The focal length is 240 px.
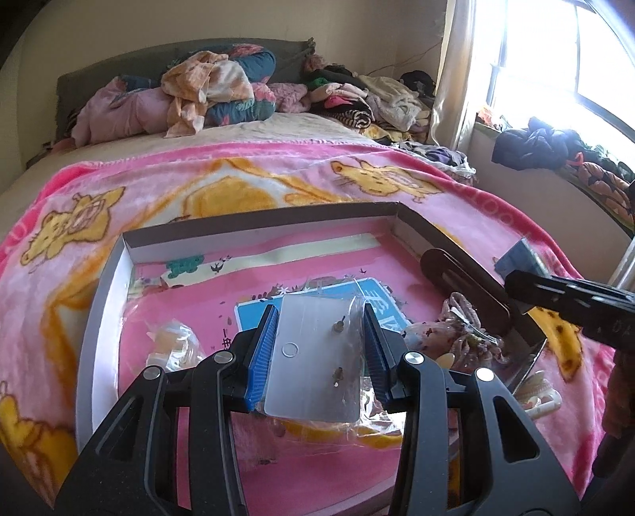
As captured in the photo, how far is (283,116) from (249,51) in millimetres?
434

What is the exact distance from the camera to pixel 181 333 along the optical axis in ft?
0.34

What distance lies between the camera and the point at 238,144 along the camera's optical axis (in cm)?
51.9

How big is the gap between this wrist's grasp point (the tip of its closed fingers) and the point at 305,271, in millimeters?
86

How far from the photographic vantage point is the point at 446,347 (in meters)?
0.14

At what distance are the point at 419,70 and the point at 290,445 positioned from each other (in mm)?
2393

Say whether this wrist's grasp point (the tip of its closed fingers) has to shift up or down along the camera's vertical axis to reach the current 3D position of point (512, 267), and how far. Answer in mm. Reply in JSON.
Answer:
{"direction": "up", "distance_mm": 25}

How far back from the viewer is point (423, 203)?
38.0cm

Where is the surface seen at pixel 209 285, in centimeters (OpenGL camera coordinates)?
(-8.7, -2.7, -18.4)

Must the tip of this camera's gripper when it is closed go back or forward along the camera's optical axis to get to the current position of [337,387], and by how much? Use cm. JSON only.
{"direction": "back", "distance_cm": 4.2}

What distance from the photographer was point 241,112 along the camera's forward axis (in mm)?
885

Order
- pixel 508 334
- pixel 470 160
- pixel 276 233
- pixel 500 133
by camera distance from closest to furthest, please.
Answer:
pixel 508 334 < pixel 276 233 < pixel 500 133 < pixel 470 160

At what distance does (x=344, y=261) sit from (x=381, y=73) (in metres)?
2.40

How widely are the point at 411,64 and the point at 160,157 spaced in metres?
2.24

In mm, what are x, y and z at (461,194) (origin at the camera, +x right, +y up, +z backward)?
(300, 121, -434)

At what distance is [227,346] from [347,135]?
87.8cm

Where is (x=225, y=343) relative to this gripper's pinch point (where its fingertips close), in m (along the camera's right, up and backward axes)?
(-0.060, -0.025, -0.014)

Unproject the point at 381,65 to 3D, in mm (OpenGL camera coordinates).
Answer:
(622, 1815, -1797)

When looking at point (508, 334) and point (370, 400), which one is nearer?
point (370, 400)

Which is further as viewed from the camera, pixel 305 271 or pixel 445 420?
pixel 305 271

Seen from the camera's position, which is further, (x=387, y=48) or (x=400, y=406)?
(x=387, y=48)

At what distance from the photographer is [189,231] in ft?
0.65

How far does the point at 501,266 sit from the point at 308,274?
153 mm

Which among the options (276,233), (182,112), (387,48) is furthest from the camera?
(387,48)

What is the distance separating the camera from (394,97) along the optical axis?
1.36 m

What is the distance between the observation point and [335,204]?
25.0 centimetres

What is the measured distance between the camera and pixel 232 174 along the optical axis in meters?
0.38
